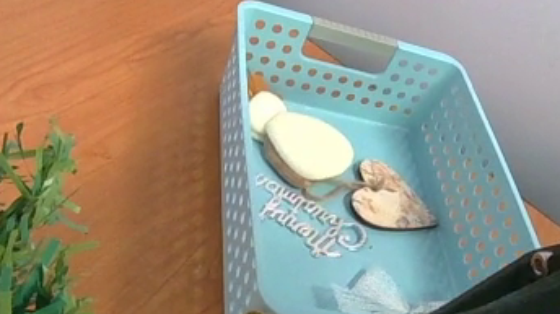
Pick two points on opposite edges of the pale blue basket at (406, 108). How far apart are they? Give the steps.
Physical size ≈ 21.5 cm
Edges: (223, 183), (510, 177)
Size in pixels = √((510 − 223)² + (183 − 177)²) = 287 px
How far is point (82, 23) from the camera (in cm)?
55.2
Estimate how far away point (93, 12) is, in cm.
56.8
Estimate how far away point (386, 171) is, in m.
0.550
